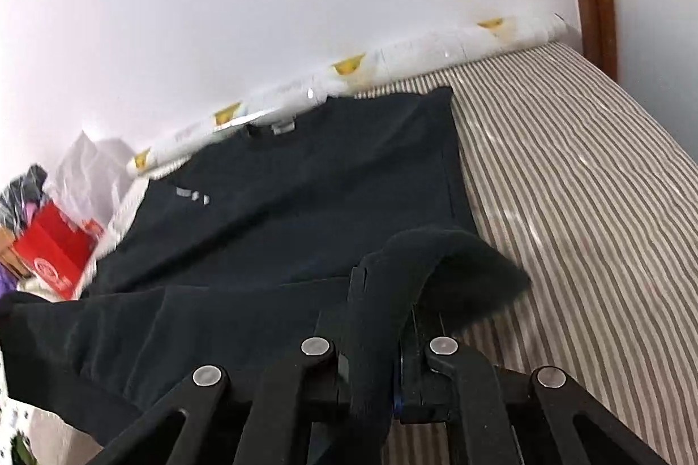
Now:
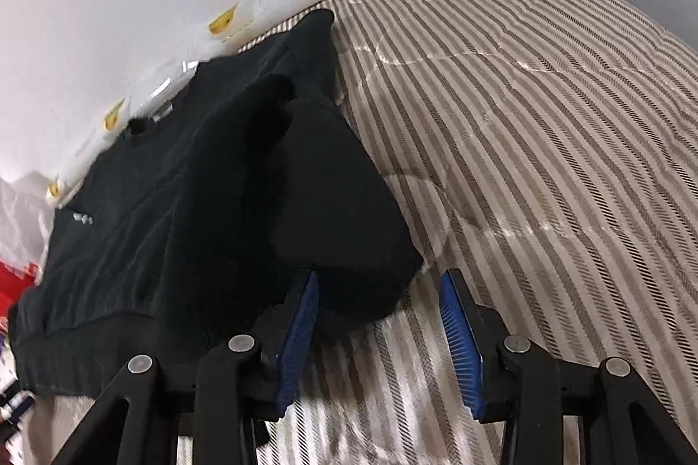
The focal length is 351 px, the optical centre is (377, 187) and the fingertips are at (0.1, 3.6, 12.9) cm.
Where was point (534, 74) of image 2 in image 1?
[589, 166]
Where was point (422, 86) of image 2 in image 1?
[518, 162]
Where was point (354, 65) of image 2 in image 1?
[468, 134]
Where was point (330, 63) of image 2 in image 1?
[453, 130]
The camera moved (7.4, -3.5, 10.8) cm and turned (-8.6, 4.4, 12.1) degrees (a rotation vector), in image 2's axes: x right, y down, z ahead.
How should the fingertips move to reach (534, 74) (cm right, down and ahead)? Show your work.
In image 1: (589, 166)
Lens distortion: too large to triangulate
Depth ~ 19.8 cm
Right of the camera ~ 10.0 cm
Down from the camera ~ -7.2 cm
Offset = (right, down, depth) - fingertips = (10.0, -7.2, 19.8) - (0.1, 3.6, 12.9) = (9.9, -10.8, 6.9) cm
Would closing now pinch that exact spot? no
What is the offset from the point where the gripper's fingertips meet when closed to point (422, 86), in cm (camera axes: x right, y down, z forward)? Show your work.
In image 1: (518, 162)
Lens distortion: too large to triangulate
Depth ~ 23.1 cm
Right of the camera ~ 3.1 cm
Down from the camera ~ -6.9 cm
Offset = (right, down, depth) - fingertips = (3.1, -6.9, 23.1) - (0.1, 3.6, 12.9) = (3.0, -10.5, 10.2) cm
Would closing now pinch that exact spot? no
